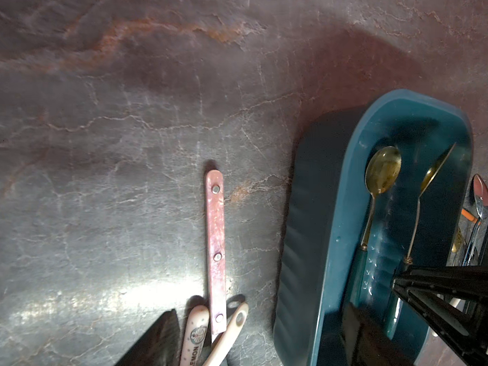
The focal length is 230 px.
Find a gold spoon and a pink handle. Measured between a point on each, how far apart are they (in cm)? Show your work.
Gold spoon: pixel (384, 166), depth ≈ 23.5 cm
Pink handle: pixel (215, 177), depth ≈ 15.7 cm
Gap in the image plane ≈ 15.5 cm
Depth gap = 23.5 - 15.7 = 7.8 cm
Distance = √(gap in the image plane² + depth gap²) = √(15.5² + 7.8²) = 17.4 cm
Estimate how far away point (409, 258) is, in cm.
25.1
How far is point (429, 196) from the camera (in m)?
0.241
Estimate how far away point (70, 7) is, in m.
0.113
